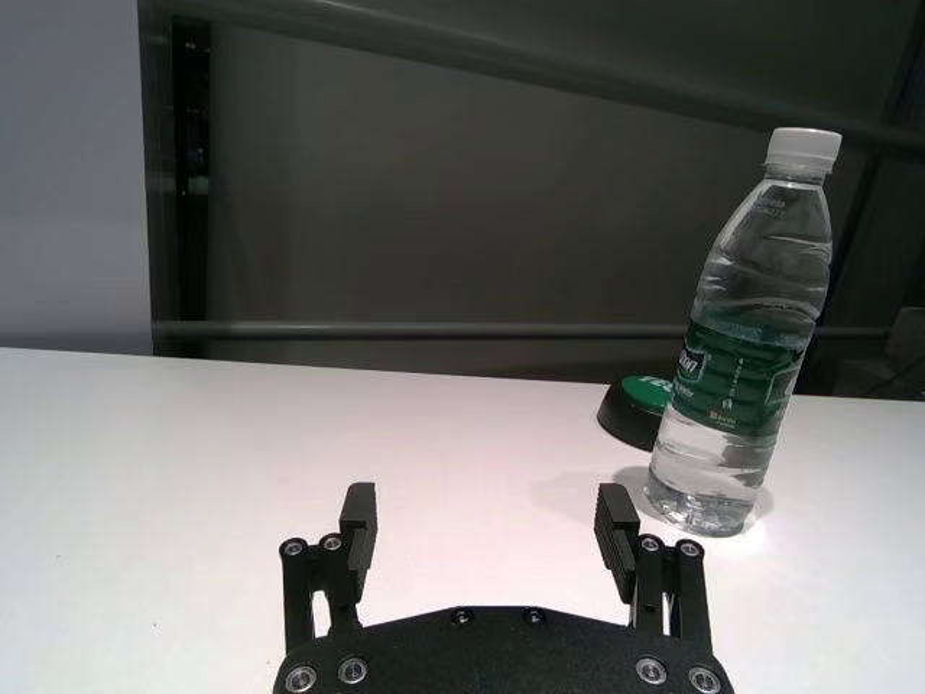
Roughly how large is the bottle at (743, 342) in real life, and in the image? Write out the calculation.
Real span ≈ 21.7 cm
Opposite edges: (681, 527), (816, 130)
Apparent span = √((816 - 681)² + (527 - 130)²) = 419 px
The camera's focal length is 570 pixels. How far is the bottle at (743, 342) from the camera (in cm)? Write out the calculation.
Depth = focal length × real span / apparent span = 570 × 21.7 / 419 = 29.5 cm
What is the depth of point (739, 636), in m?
0.25
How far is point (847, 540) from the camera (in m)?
0.33
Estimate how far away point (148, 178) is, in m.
0.43
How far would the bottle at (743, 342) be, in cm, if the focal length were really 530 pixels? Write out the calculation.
Depth = focal length × real span / apparent span = 530 × 21.7 / 419 = 27.4 cm
